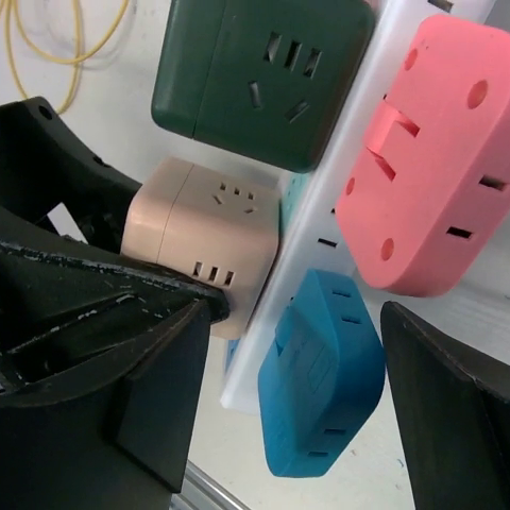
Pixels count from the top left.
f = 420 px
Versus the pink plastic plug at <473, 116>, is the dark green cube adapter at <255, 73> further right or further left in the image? left
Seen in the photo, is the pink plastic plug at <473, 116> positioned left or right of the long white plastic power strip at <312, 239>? right
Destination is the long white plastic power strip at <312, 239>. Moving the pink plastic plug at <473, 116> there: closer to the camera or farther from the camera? farther
